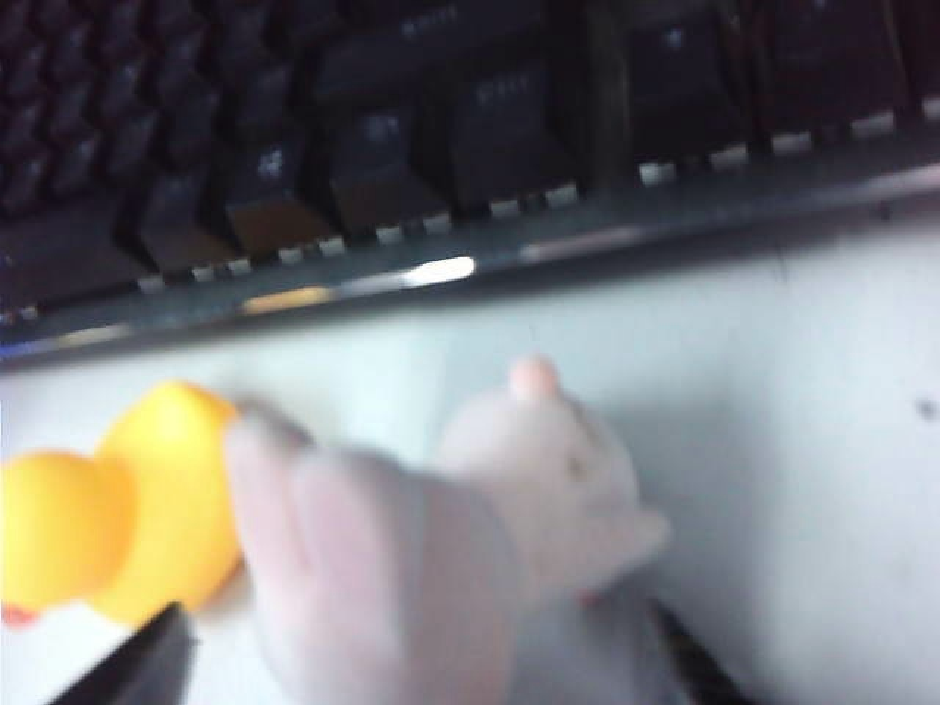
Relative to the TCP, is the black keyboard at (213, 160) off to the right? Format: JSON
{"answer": false}
